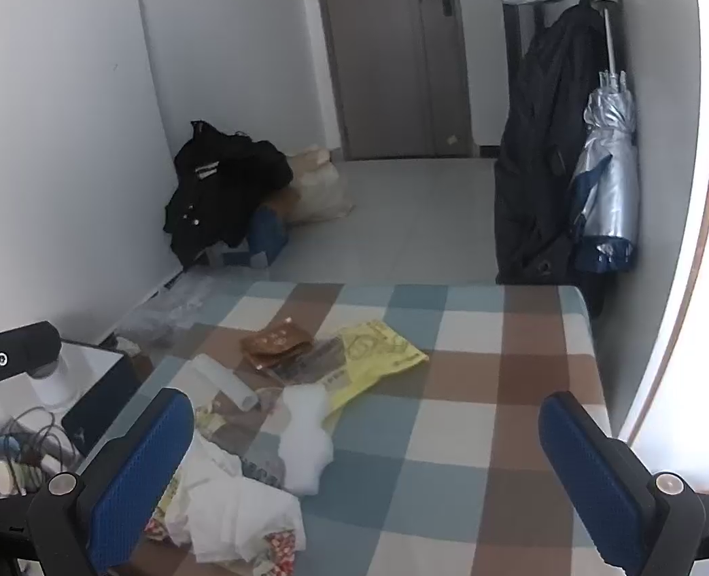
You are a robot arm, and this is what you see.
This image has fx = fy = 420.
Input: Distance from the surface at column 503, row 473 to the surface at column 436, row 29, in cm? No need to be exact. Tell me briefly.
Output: Roughly 245 cm.
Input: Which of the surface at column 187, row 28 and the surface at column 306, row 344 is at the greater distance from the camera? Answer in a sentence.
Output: The surface at column 187, row 28 is the farther one.
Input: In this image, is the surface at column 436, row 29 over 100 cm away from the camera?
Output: yes
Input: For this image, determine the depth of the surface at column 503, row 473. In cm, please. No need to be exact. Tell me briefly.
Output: Depth: 27 cm.
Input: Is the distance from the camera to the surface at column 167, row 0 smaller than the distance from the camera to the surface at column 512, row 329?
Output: no
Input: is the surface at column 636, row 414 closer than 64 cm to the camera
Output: yes
